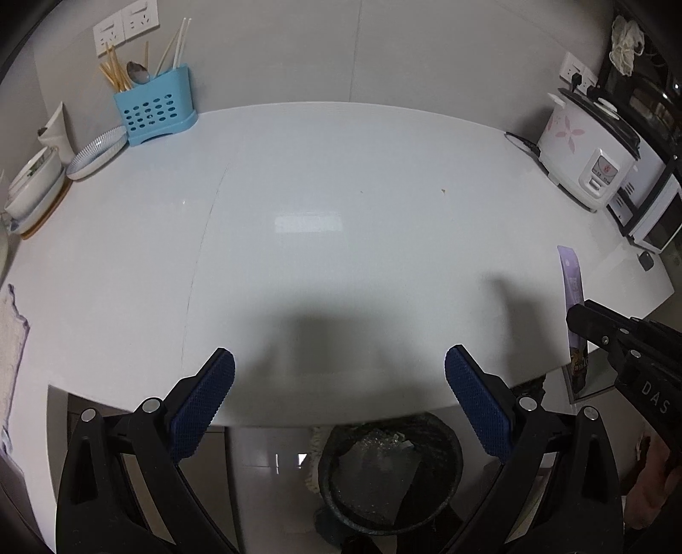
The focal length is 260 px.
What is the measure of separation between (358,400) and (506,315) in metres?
0.17

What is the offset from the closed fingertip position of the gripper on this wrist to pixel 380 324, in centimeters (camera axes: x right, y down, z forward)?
(3.4, 0.2, 8.0)

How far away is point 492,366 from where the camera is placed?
19.4 centimetres

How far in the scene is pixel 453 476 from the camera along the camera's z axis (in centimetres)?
38.1

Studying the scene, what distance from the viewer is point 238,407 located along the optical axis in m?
0.17

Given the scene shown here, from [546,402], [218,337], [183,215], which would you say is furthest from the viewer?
[546,402]

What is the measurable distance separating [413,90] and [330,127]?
23.1 cm

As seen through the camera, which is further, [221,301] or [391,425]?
[391,425]

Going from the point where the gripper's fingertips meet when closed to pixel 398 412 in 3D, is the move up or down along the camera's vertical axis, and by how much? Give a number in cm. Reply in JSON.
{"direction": "down", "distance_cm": 6.4}

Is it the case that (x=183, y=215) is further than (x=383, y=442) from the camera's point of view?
No

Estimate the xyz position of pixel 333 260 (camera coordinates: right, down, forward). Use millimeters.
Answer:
(-5, -17, 240)

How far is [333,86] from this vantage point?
1.385 feet

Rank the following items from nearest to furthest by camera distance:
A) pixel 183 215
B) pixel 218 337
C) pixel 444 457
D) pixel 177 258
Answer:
pixel 218 337, pixel 177 258, pixel 183 215, pixel 444 457

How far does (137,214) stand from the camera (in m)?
0.26

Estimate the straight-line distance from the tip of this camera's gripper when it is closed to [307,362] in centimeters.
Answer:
6.9

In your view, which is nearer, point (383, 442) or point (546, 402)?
point (383, 442)

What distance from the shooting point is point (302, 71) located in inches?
15.26

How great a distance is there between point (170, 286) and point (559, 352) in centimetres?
40.6

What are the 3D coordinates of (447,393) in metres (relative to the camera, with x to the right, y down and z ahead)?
(0.086, 0.091, 0.182)

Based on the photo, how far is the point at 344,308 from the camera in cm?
21.5

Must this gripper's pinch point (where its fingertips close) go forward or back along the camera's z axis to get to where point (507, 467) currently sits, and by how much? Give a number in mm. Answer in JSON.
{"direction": "back", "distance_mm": 90}

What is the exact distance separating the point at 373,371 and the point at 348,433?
32.0 centimetres

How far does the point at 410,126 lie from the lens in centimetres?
41.3

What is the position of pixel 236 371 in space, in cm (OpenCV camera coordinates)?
(-7.8, 7.0, 18.1)

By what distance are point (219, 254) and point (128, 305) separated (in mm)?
111

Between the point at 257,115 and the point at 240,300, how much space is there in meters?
0.38

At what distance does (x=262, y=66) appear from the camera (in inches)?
14.34
